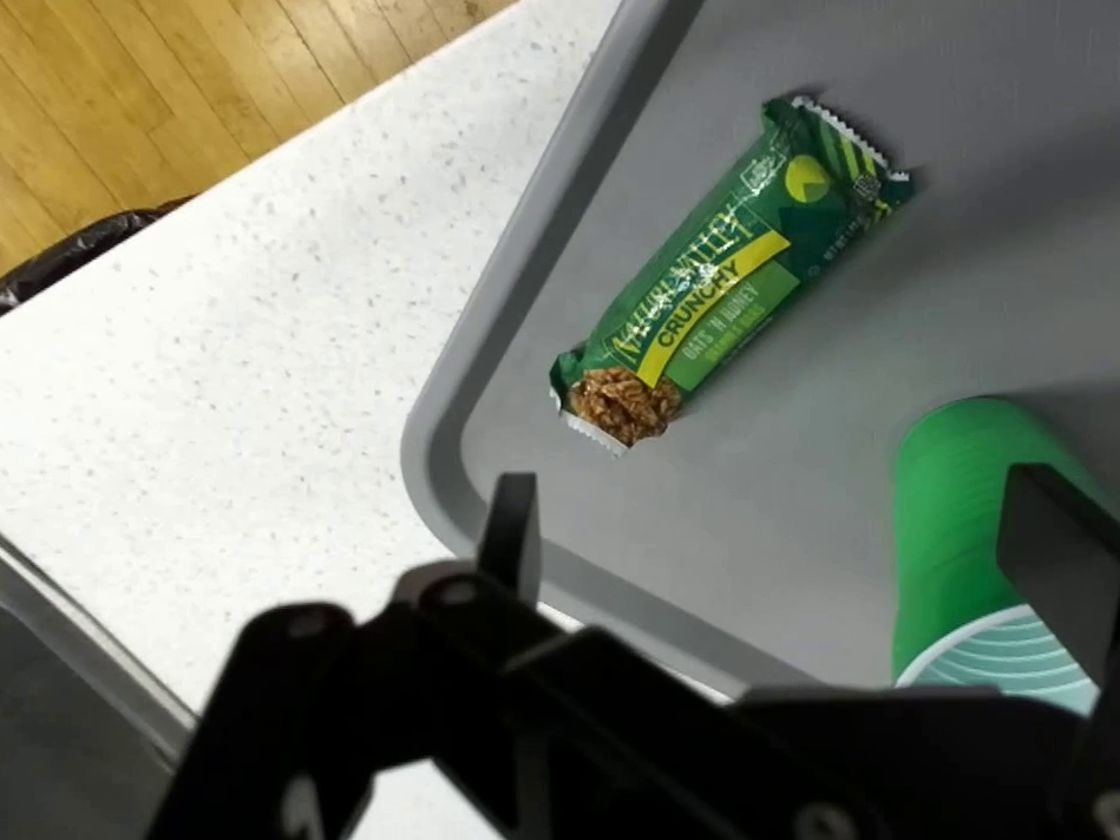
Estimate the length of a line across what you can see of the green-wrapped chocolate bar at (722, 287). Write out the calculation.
True size: about 12.9 cm
Endpoints: (597, 440), (852, 131)
Size in the image = sqrt((852 - 597)^2 + (440 - 131)^2) = 401 px
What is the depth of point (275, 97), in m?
1.227
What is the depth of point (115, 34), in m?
1.270
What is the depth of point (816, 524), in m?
0.347
